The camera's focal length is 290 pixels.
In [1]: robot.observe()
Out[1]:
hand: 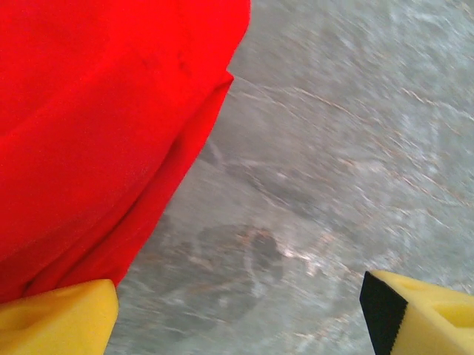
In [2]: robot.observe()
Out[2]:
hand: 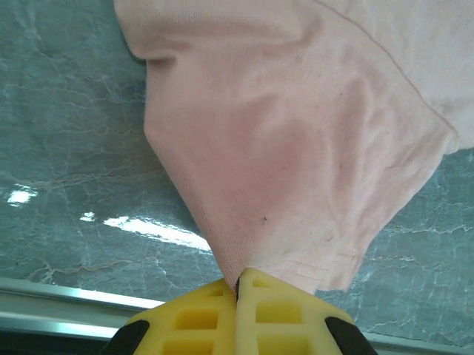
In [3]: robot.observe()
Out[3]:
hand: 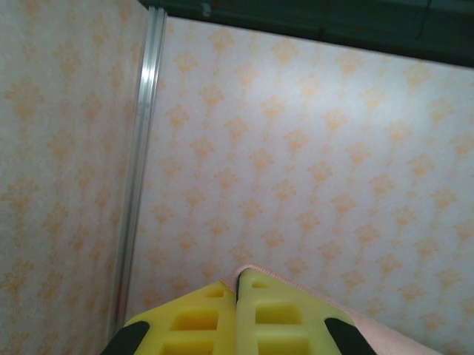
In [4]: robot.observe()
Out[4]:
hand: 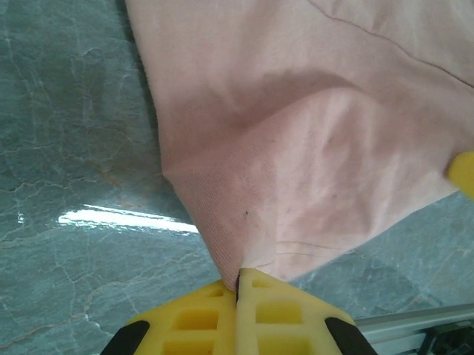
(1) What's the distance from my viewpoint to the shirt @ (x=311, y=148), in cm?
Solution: Approx. 17 centimeters
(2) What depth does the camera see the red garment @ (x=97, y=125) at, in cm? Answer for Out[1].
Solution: Approx. 8 centimeters
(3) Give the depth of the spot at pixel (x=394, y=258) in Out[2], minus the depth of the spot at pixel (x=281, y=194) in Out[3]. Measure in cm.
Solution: -48 centimeters
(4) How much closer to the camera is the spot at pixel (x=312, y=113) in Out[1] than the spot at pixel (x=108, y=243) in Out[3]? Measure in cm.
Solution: 55 centimeters
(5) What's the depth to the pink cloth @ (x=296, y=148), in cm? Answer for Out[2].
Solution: Approx. 17 centimeters
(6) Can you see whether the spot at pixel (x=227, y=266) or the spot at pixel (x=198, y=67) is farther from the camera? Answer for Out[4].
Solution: The spot at pixel (x=198, y=67)
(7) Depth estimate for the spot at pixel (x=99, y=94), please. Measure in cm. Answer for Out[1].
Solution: Approx. 8 centimeters
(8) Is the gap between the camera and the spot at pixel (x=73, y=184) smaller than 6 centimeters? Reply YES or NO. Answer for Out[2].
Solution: NO
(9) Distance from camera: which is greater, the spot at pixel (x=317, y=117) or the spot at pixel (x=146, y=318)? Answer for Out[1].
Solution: The spot at pixel (x=317, y=117)
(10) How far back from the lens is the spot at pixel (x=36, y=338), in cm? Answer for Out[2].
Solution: Approx. 15 centimeters
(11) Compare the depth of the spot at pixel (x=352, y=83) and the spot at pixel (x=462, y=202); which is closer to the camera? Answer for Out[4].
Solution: The spot at pixel (x=352, y=83)
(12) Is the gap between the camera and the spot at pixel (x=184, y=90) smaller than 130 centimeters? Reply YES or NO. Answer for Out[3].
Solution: YES
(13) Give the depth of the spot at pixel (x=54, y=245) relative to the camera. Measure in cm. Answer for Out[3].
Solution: Approx. 47 centimeters
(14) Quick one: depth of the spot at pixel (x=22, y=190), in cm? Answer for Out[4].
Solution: Approx. 12 centimeters
